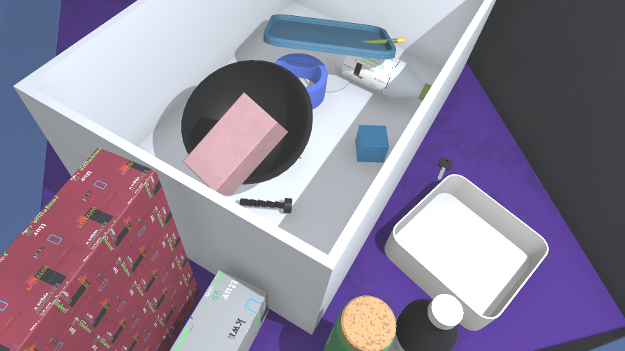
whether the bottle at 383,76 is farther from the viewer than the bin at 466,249 yes
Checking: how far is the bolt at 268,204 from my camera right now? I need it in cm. 66.4 centimetres
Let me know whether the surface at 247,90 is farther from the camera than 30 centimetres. yes
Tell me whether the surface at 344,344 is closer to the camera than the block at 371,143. yes
